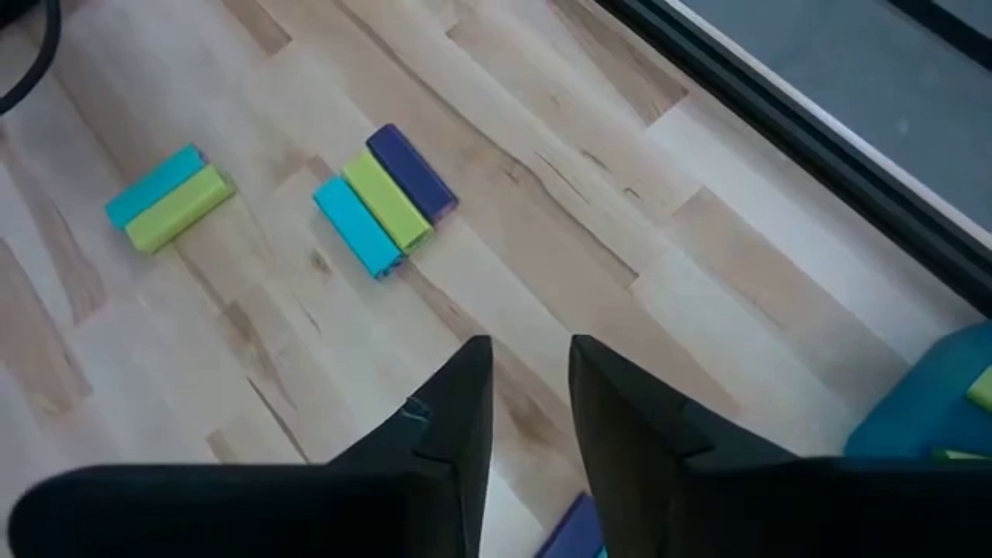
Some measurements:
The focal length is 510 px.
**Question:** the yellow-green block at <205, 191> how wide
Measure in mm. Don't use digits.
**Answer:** twenty-seven millimetres

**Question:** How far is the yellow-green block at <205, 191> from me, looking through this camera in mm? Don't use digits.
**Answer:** three hundred fifty-three millimetres

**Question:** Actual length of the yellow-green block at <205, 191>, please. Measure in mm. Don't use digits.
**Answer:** seventy-six millimetres

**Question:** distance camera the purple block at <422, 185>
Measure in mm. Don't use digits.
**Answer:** three hundred thirty-five millimetres

